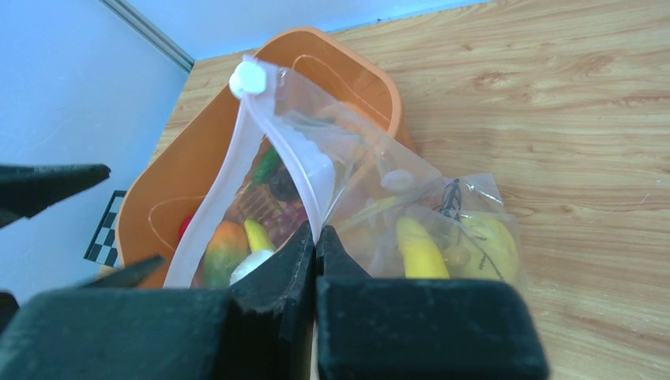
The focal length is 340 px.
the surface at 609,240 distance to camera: 335 mm
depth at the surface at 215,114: 484 mm
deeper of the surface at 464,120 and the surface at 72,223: the surface at 72,223
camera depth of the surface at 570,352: 315 mm
